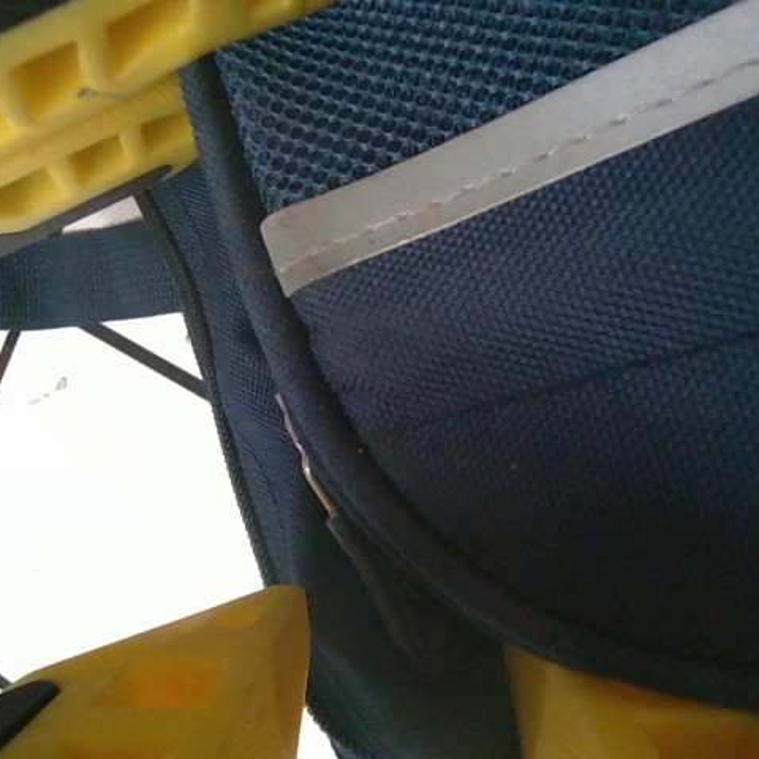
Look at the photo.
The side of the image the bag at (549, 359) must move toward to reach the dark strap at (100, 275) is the left.
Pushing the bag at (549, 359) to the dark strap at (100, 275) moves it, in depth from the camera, farther
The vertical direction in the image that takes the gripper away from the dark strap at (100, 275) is down.
